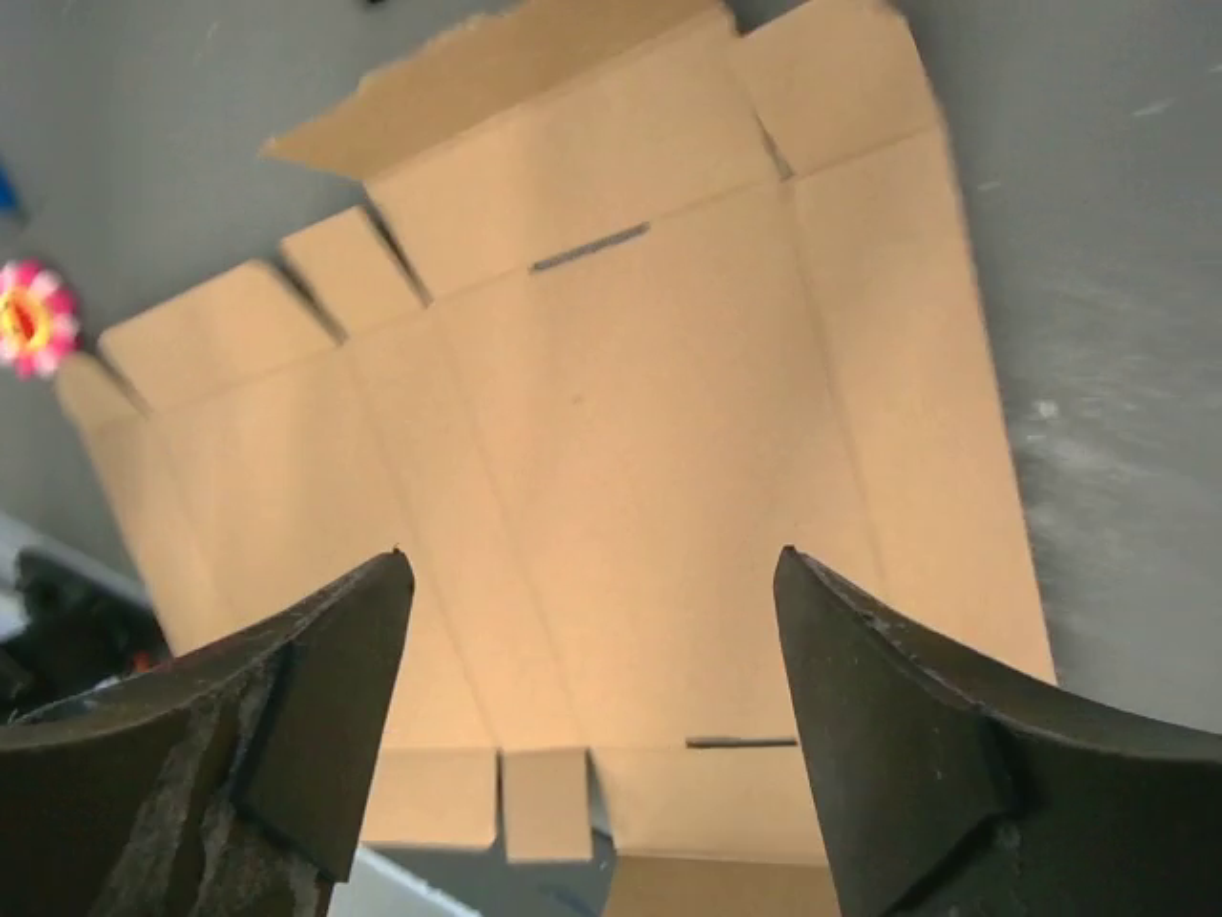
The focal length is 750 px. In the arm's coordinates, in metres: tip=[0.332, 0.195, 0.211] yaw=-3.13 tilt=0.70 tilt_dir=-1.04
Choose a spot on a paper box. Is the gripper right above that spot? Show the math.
Paper box: pixel (676, 362)
Going straight down, the gripper lands at: (773, 396)
Offset right in the picture ≈ -0.044 m
Offset up in the picture ≈ 0.013 m
Picture right, in the arm's axes = (cos(yaw), sin(yaw)) = (cos(-3.13), sin(-3.13)) = (-1.000, -0.012)
Picture up, in the arm's axes = (-sin(yaw), cos(yaw)) = (0.012, -1.000)
Move = offset right × picture right + offset up × picture up = -0.044 × (-1.000, -0.012) + 0.013 × (0.012, -1.000) = (0.044, -0.012) m
Goal = tip + move = (0.332, 0.195) + (0.044, -0.012) = (0.376, 0.183) m
Length of the move = √(0.044² + (-0.012)²) = 0.046 m
Lined up (within 0.02 m)? 0.046 ≥ 0.02, so no
